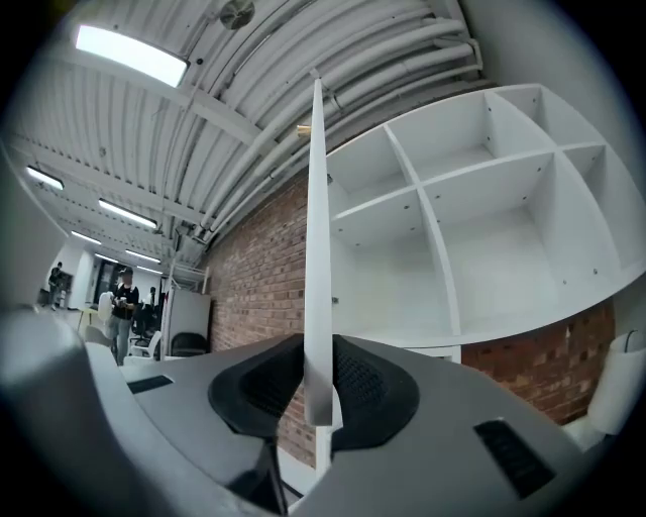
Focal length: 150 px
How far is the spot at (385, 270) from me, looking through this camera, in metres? 0.50
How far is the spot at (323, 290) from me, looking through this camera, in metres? 0.11
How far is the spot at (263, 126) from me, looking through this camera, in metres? 1.14
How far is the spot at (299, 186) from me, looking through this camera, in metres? 1.21
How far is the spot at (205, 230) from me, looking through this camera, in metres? 2.12
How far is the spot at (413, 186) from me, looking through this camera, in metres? 0.29
